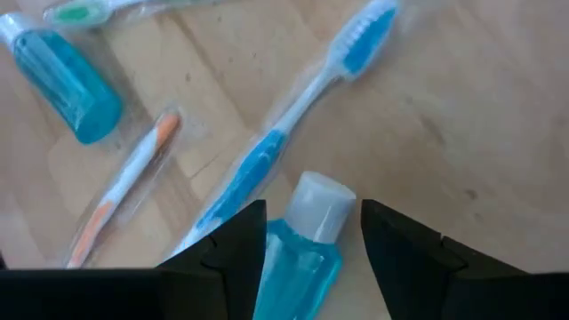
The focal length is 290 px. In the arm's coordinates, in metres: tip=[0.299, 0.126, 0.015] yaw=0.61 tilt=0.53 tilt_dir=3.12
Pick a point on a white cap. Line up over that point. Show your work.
White cap: at (310, 232)
Where the gripper would land: (314, 209)
Error right in the image ≈ -0.001 m
Error up in the image ≈ -0.009 m
Image right, in the arm's axes = (cos(yaw), sin(yaw)) = (cos(0.61), sin(0.61)) = (0.820, 0.573)
Image up, in the arm's axes = (-sin(yaw), cos(yaw)) = (-0.573, 0.820)
Move = error right × image right + error up × image up = -0.001 × (0.820, 0.573) + (-0.009) × (-0.573, 0.820) = (0.004, -0.008) m
Goal = tip + move = (0.299, 0.126) + (0.004, -0.008) = (0.303, 0.118) m
Distance to move = √(0.004² + (-0.008)²) = 0.009 m
Lined up already (within 0.02 m)? 0.009 < 0.02, so yes
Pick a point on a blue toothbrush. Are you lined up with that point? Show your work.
Blue toothbrush: at (284, 133)
Where the gripper would land: (314, 209)
Error right in the image ≈ -0.017 m
Error up in the image ≈ 0.030 m
Image right, in the arm's axes = (cos(yaw), sin(yaw)) = (cos(0.61), sin(0.61)) = (0.820, 0.573)
Image up, in the arm's axes = (-sin(yaw), cos(yaw)) = (-0.573, 0.820)
Move = error right × image right + error up × image up = -0.017 × (0.820, 0.573) + 0.030 × (-0.573, 0.820) = (-0.031, 0.015) m
Goal = tip + move = (0.299, 0.126) + (-0.031, 0.015) = (0.268, 0.141) m
Distance to move = √((-0.031)² + 0.015²) = 0.034 m
Lined up (within 0.02 m)? 0.034 ≥ 0.02, so no
